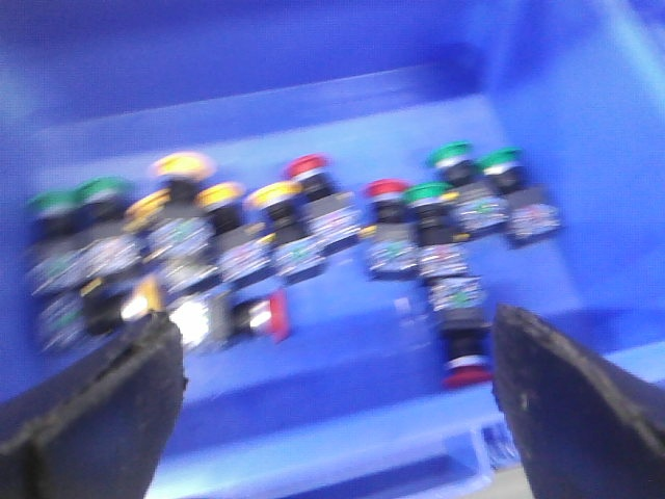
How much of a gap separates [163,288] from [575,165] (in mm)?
314

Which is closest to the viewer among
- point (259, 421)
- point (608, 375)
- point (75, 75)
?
point (608, 375)

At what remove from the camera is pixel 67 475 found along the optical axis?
0.073 m

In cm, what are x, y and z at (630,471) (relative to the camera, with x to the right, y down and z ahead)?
(4.1, 3.4, 7.1)

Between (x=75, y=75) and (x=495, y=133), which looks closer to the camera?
(x=75, y=75)

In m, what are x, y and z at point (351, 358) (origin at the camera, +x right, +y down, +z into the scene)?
(0.014, 0.098, 0.380)

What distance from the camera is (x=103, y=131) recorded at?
0.442m

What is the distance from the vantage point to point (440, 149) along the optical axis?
0.423m

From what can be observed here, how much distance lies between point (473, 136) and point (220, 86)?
0.230m

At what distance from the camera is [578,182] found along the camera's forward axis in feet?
1.222

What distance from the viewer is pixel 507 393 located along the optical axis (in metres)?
0.109

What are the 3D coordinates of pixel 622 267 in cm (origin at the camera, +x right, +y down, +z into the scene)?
(19.5, 2.8, 34.6)

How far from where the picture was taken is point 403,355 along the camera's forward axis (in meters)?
0.382

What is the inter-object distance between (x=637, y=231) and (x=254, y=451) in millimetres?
270

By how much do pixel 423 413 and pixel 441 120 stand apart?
0.317 metres

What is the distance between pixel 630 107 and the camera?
0.310 metres

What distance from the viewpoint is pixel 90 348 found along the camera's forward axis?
0.366m

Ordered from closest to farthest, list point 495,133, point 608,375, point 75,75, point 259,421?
point 608,375 < point 259,421 < point 75,75 < point 495,133

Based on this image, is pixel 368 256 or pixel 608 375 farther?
pixel 368 256

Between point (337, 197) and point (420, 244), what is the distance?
2.95 inches

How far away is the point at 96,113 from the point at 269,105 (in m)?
0.148

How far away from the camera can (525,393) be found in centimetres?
10.1

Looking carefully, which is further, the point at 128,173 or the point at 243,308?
the point at 128,173
